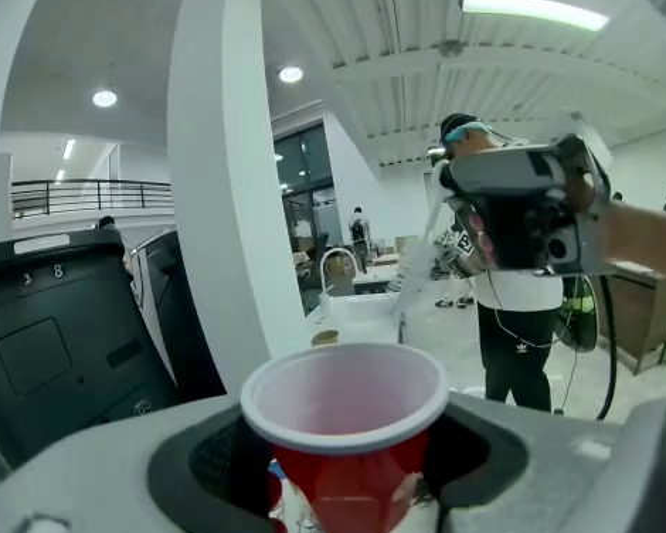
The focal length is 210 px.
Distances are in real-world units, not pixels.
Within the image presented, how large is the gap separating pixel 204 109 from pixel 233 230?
12.88 inches

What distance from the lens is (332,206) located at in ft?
16.412

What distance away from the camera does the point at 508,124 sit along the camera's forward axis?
2799 millimetres

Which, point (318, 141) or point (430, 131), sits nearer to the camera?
point (430, 131)

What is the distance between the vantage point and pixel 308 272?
2878 mm

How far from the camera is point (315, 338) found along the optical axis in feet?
2.933

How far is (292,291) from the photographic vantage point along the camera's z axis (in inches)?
25.13

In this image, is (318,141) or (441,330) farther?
(318,141)

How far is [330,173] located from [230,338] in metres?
5.091

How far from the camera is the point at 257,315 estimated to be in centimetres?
48.1

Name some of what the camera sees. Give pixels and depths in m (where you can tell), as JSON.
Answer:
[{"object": "railing", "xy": [88, 193]}, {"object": "thick white column", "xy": [224, 169], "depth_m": 0.443}, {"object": "strip light", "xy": [530, 9]}, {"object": "black bin", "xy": [46, 342]}]

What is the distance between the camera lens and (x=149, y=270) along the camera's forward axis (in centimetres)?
80.3

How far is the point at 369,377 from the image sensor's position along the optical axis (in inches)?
3.32

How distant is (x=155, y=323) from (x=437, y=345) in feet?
7.959

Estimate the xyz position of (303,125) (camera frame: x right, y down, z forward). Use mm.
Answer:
(-754, -3574, 4993)

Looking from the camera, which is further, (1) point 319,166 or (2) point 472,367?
(1) point 319,166

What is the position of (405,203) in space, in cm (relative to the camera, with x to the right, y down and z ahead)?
(166.7, -148.5, 475.8)

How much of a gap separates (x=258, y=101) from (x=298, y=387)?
0.744 m
